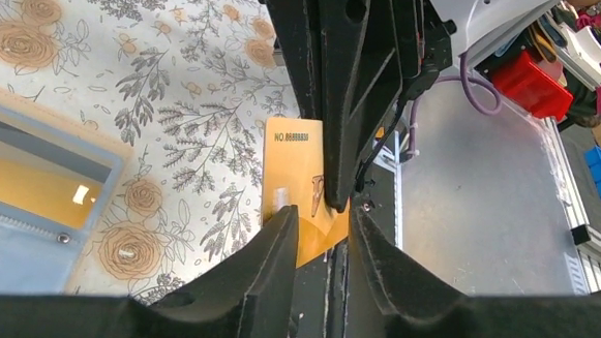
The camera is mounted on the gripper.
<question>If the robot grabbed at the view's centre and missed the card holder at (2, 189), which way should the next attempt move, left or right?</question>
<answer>left</answer>
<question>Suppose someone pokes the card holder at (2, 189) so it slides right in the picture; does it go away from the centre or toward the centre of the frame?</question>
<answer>toward the centre</answer>
